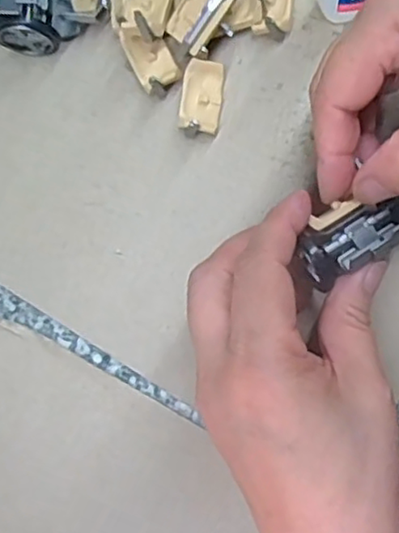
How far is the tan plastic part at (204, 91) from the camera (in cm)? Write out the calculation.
Endpoints: (206, 60), (197, 133)
Real size ~ 3.2 cm
Size in pixels = sqrt((206 - 197)**2 + (133 - 60)**2) = 74 px
Focal length ~ 650 px
Distance = focal length * real size / size in pixels = 650 * 3.2 / 74 = 28.1 cm
